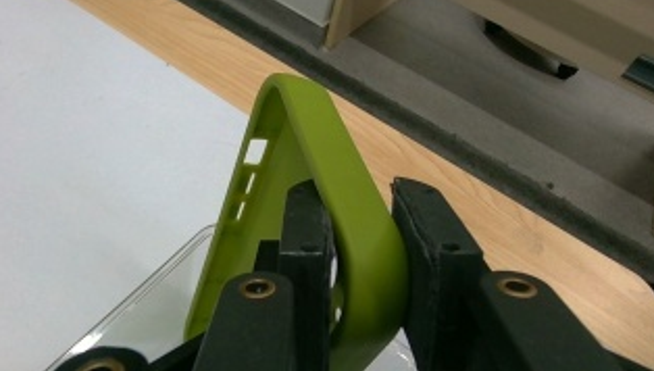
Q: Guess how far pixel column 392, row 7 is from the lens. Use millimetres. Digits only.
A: 1839
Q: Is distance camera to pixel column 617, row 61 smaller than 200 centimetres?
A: yep
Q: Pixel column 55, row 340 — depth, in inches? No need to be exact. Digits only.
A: 8
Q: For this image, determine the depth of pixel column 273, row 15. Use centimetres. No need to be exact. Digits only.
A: 155
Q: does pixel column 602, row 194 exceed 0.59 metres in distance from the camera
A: yep
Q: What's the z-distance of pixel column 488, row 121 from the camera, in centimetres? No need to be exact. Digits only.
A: 148
